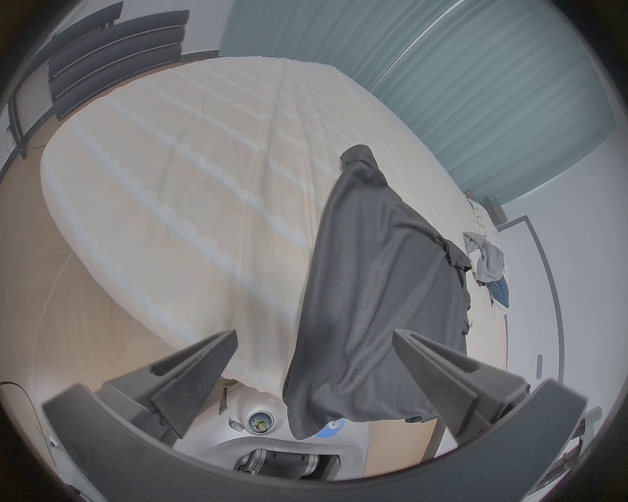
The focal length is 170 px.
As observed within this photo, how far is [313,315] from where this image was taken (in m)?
0.16

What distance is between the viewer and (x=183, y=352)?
0.06 m

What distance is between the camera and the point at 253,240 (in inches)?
6.60

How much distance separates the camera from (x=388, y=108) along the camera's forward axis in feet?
2.78

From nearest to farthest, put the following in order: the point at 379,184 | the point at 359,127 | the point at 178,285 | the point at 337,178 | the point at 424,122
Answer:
1. the point at 178,285
2. the point at 337,178
3. the point at 379,184
4. the point at 359,127
5. the point at 424,122

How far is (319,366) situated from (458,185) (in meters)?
1.95

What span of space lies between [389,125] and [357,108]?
0.739 ft

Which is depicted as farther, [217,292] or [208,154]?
[208,154]

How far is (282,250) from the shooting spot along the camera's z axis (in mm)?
183

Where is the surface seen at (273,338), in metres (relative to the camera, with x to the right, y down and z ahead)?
(-0.037, 0.083, 0.148)

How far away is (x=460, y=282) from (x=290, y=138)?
55.2 cm

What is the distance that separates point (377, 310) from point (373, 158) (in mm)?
265

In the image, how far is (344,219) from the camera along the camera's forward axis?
23.1 centimetres

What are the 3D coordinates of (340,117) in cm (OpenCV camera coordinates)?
(7.7, -36.4, 38.7)

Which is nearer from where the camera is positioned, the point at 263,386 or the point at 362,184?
the point at 263,386

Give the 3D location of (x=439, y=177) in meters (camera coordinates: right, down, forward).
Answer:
(0.678, -0.391, 0.733)

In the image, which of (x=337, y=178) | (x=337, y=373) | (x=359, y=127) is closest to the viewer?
(x=337, y=373)

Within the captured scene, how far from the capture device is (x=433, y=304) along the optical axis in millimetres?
286

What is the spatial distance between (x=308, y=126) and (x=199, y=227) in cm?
28.8

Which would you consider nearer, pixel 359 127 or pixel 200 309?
pixel 200 309

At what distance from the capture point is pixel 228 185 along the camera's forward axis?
175 millimetres

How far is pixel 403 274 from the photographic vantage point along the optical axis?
10.36 inches

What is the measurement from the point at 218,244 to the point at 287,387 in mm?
153
